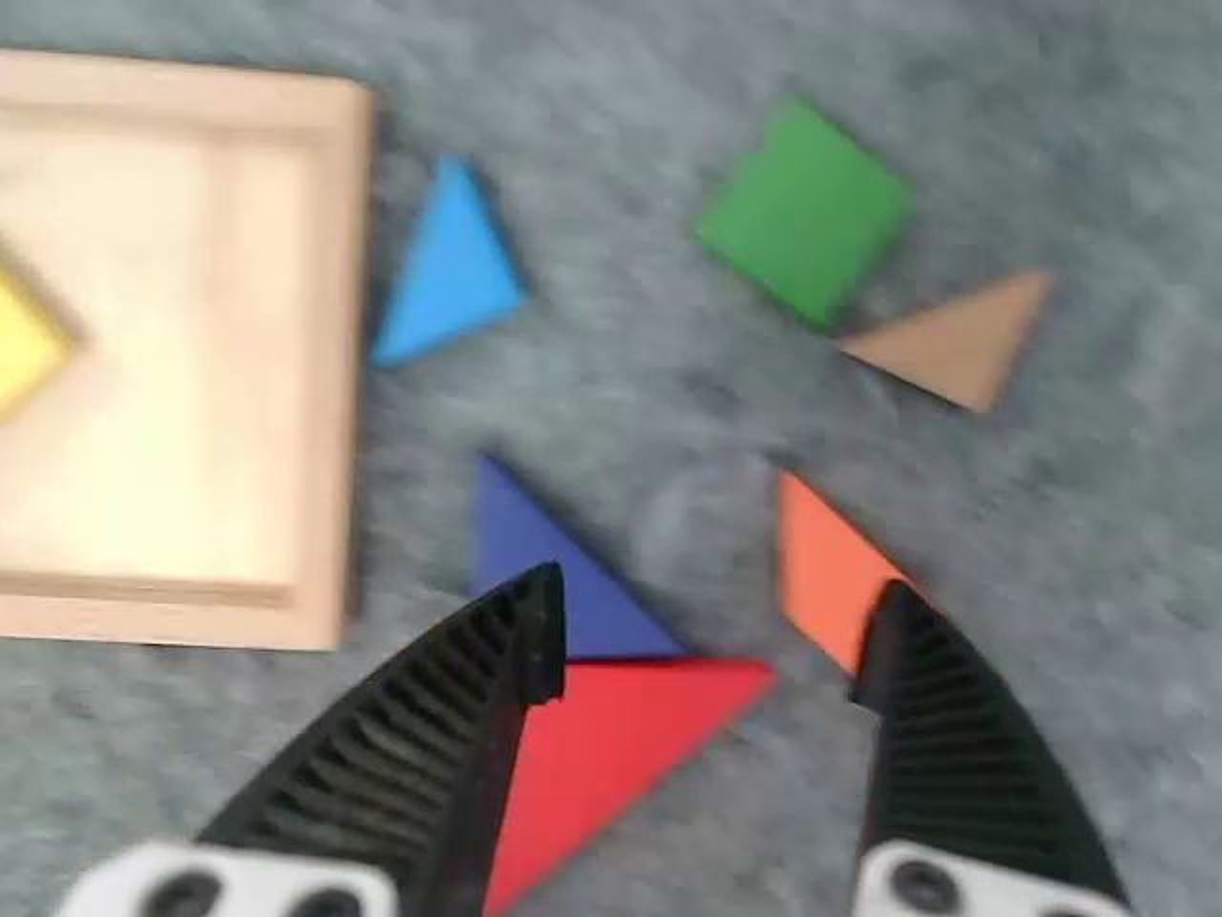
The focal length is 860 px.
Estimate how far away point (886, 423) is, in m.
0.206
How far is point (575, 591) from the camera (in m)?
0.200
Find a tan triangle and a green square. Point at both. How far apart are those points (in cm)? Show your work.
Tan triangle: at (957, 341), depth ≈ 20.1 cm
Green square: at (802, 207), depth ≈ 19.1 cm
Gap in the image plane ≈ 4.7 cm
Depth gap = 20.1 − 19.1 = 1.0 cm
Total distance = √(gap in the image plane² + depth gap²) = √(4.7² + 1.0²) = 4.8 cm
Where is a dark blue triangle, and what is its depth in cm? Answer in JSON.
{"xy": [594, 616], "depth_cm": 20.1}
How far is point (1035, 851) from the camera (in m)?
0.081
